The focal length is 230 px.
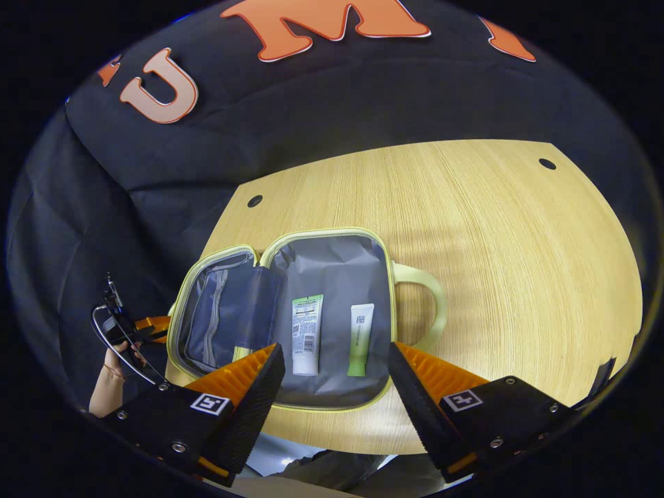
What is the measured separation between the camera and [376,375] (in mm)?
258

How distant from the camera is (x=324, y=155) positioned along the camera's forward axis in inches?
24.40

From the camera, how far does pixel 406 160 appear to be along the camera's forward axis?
21.40 inches

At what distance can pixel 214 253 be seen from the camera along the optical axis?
43.8 centimetres

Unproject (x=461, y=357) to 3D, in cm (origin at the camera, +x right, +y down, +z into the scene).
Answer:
(18.3, 17.0, 24.1)

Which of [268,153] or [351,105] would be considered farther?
[268,153]

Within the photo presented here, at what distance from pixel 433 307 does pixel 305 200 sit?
0.427m

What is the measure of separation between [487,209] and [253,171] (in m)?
0.693

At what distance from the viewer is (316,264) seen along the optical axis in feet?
1.383

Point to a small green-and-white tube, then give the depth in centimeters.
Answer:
[360,330], 30.4 centimeters

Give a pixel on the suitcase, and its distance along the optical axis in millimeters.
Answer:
[335,277], 392 millimeters

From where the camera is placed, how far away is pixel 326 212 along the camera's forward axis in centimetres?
51.9

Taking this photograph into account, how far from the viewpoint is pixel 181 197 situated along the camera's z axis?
2.300ft

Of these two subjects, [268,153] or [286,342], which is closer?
[286,342]

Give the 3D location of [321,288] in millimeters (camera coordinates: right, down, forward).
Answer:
(-17, 77, 387)

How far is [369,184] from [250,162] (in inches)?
15.75

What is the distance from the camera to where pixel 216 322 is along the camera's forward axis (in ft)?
1.208

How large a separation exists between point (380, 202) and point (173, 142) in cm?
67.9
